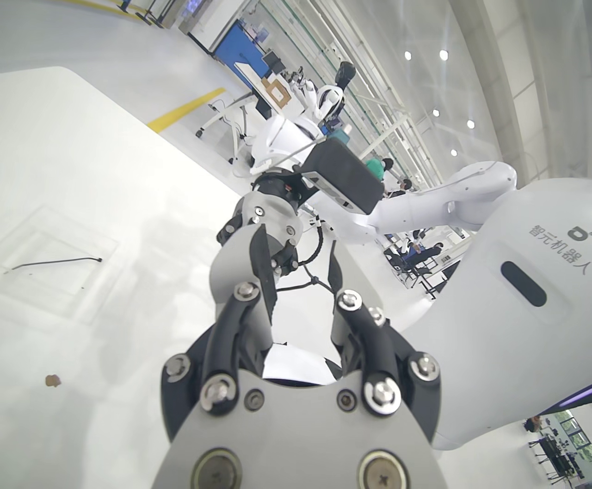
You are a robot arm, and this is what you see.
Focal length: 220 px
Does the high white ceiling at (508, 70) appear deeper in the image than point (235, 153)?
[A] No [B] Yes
B

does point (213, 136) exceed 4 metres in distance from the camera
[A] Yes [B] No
B

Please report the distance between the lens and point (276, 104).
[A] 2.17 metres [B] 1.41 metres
A

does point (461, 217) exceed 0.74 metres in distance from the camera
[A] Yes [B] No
B

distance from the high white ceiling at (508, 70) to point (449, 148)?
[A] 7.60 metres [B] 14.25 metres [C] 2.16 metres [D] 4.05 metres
C

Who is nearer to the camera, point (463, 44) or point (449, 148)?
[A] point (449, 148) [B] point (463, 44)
B

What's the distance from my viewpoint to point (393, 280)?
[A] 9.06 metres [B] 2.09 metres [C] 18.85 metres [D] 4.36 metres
D

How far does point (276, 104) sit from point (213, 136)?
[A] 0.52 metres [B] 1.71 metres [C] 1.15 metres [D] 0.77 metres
D

